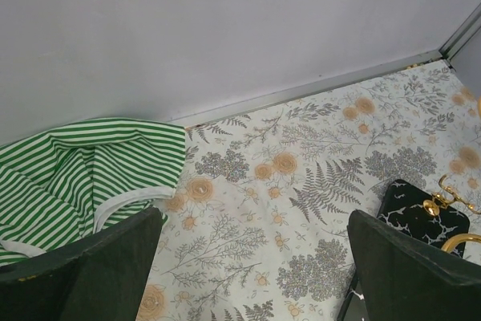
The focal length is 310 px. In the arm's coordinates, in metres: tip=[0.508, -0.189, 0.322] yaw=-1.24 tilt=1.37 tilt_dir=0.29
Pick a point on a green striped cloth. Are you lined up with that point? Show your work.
Green striped cloth: at (75, 178)
Spot straight below the gripper: (215, 297)
Error right in the image ≈ -0.203 m
Error up in the image ≈ 0.148 m
Image right, in the arm's axes = (cos(yaw), sin(yaw)) = (cos(-1.24), sin(-1.24)) = (0.325, -0.946)
Image up, in the arm's axes = (-sin(yaw), cos(yaw)) = (0.946, 0.325)
Move = error right × image right + error up × image up = -0.203 × (0.325, -0.946) + 0.148 × (0.946, 0.325) = (0.074, 0.240) m
Goal = tip + move = (0.508, -0.189) + (0.074, 0.240) = (0.582, 0.051) m
Length of the move = √(0.074² + 0.240²) = 0.251 m
Lined up (within 0.02 m)? 0.251 ≥ 0.02, so no
